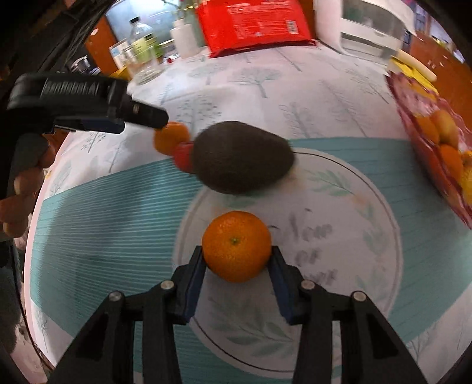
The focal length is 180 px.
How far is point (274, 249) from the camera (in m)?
0.111
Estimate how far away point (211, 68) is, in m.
0.297
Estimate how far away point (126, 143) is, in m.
0.226
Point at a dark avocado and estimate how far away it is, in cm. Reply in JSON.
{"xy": [242, 156], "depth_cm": 11.7}
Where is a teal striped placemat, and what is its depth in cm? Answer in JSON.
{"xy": [112, 213], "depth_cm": 17.3}
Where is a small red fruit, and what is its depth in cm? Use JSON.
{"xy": [182, 156], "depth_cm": 14.9}
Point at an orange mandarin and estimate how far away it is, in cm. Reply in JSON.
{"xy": [236, 245], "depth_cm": 9.8}
